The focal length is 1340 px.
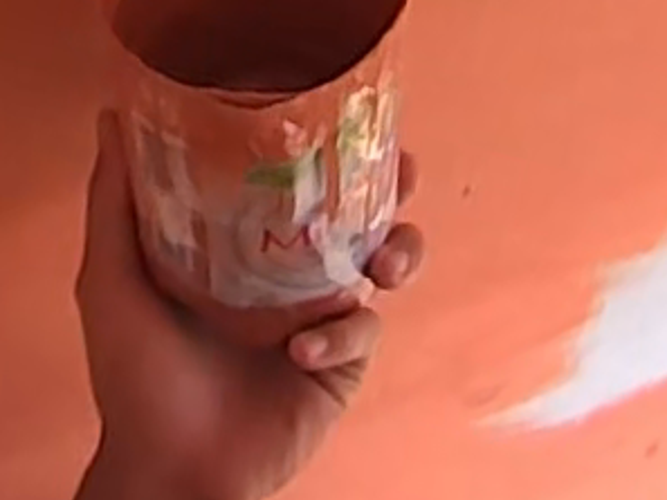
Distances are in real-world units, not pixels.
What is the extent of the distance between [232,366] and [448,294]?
0.272 meters

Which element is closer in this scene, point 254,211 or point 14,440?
point 254,211

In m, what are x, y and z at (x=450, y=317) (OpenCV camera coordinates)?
(0.062, 0.036, 0.723)

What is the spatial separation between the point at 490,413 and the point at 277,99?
0.561m

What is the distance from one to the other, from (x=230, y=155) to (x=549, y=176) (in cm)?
31.9

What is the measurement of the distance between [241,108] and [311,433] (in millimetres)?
155

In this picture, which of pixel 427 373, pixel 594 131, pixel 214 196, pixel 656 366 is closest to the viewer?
pixel 214 196

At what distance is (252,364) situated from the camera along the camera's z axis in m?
0.440

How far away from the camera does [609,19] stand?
54.9 centimetres

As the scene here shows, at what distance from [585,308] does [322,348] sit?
40.4 centimetres

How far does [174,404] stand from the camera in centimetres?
43.9

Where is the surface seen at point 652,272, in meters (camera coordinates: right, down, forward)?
(0.181, 0.012, 0.776)

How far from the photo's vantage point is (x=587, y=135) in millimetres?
624

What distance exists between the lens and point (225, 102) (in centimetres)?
32.7

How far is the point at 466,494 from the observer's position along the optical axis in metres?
1.107

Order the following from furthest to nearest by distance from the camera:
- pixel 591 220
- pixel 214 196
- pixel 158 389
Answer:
pixel 591 220
pixel 158 389
pixel 214 196

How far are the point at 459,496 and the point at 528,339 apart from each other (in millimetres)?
360

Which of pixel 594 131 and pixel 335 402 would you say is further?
pixel 594 131

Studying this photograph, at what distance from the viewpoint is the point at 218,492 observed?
1.461 feet

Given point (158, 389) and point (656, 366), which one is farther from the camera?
point (656, 366)

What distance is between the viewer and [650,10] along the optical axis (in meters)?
0.558

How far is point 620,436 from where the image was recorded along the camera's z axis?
102.9 cm

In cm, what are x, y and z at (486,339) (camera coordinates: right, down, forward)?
(8.7, 5.1, 77.3)
